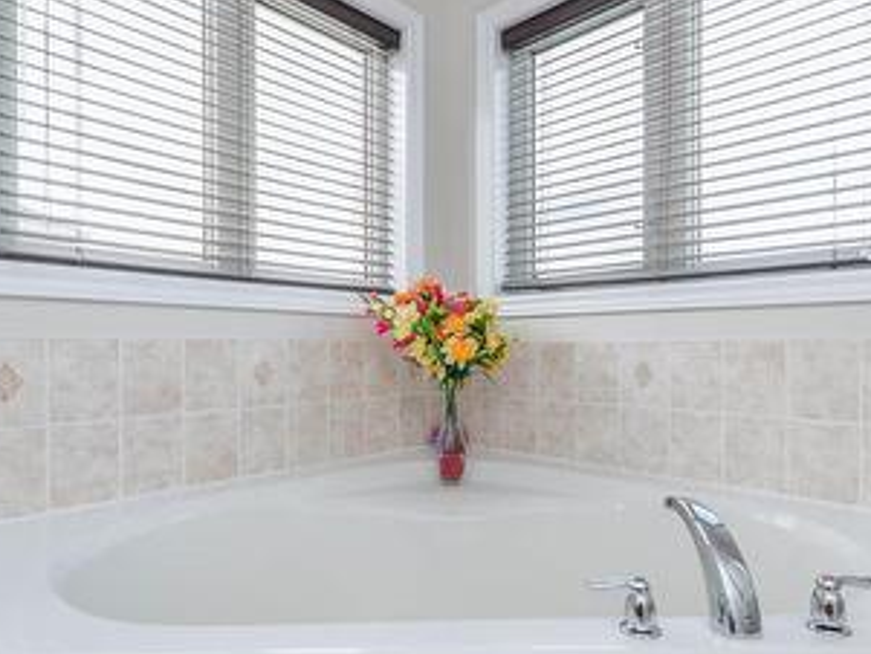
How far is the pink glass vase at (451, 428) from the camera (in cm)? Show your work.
Edge pixels: (452, 385), (451, 483)
Real size ≈ 30.9 cm
Apparent size = √((452 - 451)² + (483 - 385)²) = 98 px
Focal length ≈ 590 px
Depth = focal length · real size / apparent size = 590 · 30.9 / 98 = 186.0 cm
